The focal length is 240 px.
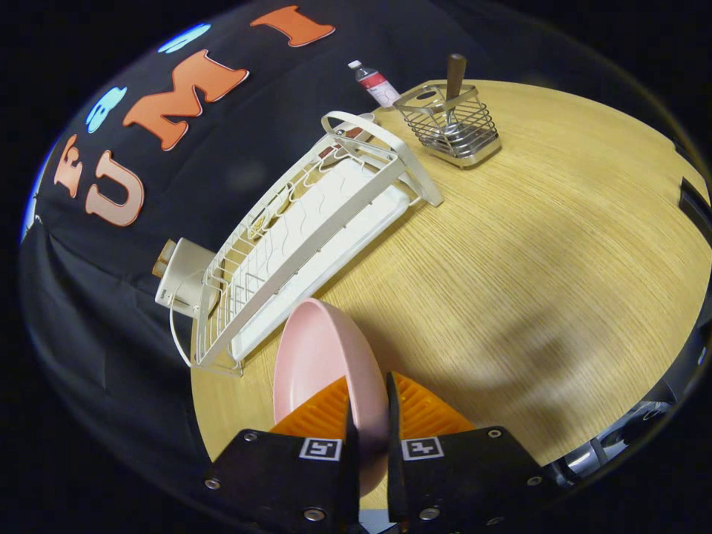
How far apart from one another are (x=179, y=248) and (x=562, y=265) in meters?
0.707

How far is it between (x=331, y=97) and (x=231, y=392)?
832 mm

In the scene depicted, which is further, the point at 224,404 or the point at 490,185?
the point at 224,404

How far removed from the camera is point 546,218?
6.23 inches

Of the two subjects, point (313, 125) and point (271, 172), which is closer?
point (313, 125)

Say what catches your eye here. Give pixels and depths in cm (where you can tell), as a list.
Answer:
- red label (374,81)
- wire basket (450,126)
- wooden table (519,259): 16.0 cm
- pink plate (319,356)
- white wire dish rack (304,230)

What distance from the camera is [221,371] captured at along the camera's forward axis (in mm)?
302

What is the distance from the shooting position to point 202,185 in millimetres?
595

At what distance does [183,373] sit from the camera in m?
0.722

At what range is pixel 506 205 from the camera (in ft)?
0.631

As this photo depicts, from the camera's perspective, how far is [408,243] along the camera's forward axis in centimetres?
24.9

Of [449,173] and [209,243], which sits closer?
[449,173]

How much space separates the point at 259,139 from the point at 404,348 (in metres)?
0.697

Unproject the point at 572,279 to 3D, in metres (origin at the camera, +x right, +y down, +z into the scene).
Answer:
(0.155, 0.008, 0.123)

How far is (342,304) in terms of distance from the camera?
0.855ft

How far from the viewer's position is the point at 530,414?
0.093 m

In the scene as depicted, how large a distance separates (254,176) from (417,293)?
0.660 meters

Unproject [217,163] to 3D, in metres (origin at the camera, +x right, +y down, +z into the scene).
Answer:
(-0.409, -0.351, 0.566)
